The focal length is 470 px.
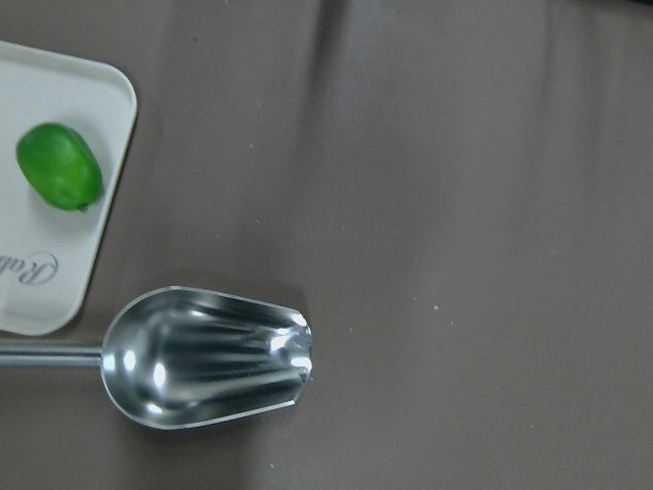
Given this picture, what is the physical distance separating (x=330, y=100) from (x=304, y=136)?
0.124ft

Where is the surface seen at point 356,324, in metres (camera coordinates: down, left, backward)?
(0.065, -0.023, -0.378)

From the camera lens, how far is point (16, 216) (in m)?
0.372

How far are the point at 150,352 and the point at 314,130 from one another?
21.6 cm

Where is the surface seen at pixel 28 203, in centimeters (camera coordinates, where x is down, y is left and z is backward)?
(-3.2, 23.8, -37.3)

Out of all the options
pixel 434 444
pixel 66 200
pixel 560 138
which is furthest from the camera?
pixel 560 138

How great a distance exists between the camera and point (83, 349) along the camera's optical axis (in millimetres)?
328

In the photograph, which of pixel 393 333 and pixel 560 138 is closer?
pixel 393 333

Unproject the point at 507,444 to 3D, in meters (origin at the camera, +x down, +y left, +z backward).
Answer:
(0.159, -0.142, -0.373)

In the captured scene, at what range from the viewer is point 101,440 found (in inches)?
14.09

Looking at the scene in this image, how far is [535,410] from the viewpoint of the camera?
377 mm

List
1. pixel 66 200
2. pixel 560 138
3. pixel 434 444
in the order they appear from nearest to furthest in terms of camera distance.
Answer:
1. pixel 66 200
2. pixel 434 444
3. pixel 560 138

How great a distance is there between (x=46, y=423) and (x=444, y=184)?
0.364 metres

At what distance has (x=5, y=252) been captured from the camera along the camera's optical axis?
0.368 m

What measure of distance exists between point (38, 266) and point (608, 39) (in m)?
0.518

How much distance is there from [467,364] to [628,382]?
0.134m

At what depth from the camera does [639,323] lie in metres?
0.390

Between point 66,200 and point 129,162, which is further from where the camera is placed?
point 129,162

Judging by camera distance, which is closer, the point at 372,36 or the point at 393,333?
the point at 393,333

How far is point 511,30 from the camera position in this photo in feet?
1.355

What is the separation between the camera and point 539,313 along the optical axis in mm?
386

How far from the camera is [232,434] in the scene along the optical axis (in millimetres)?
364

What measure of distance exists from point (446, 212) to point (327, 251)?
0.104 metres
